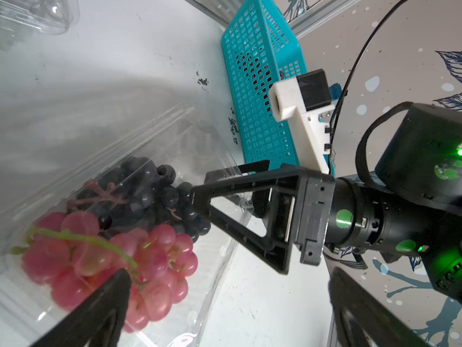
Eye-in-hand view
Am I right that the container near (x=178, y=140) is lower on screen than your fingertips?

nope

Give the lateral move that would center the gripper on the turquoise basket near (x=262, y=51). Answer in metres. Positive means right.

+0.056

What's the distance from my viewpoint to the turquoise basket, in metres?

0.329

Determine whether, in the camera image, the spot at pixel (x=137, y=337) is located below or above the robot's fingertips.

below

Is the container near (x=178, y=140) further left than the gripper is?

yep

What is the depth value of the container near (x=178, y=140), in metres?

0.257

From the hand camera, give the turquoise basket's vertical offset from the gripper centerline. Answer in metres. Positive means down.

-0.088

